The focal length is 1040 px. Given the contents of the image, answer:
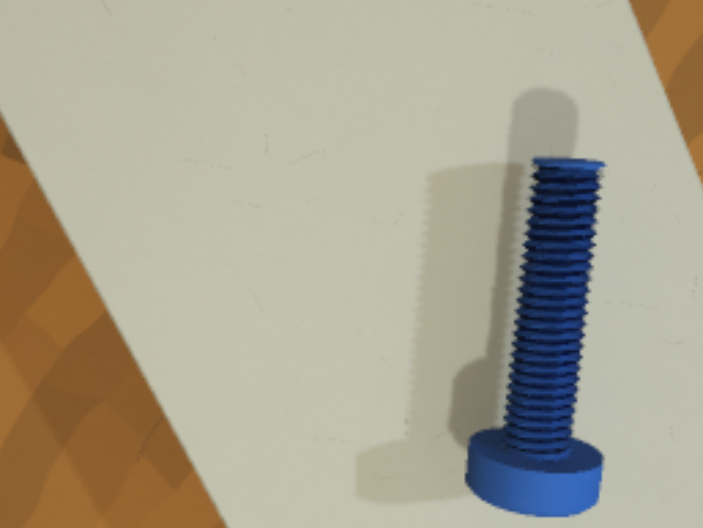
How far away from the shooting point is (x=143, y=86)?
0.24 meters

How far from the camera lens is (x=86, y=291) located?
0.901 feet

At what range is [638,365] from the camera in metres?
0.26

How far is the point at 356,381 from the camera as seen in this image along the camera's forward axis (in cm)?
25.5

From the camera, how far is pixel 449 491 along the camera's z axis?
0.26 metres

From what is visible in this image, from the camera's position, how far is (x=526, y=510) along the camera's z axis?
0.23m

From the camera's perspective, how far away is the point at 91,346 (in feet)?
0.91
